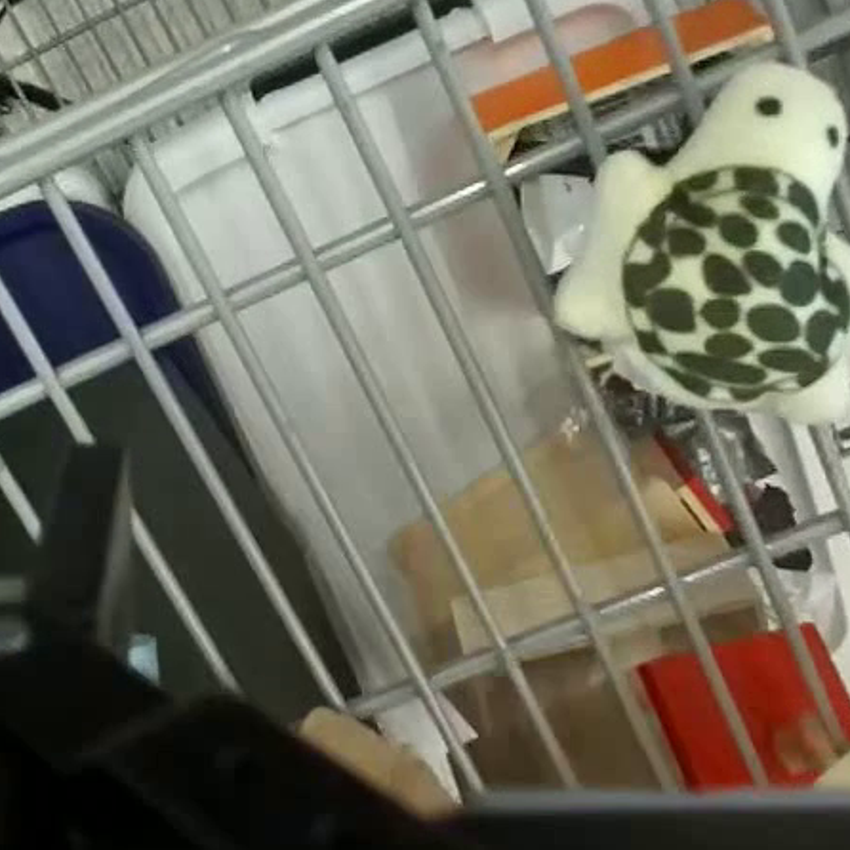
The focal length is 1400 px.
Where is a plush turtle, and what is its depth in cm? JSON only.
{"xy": [732, 273], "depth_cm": 24.7}
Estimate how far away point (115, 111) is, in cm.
29.5
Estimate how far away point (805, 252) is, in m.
0.248
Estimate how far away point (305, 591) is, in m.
0.773
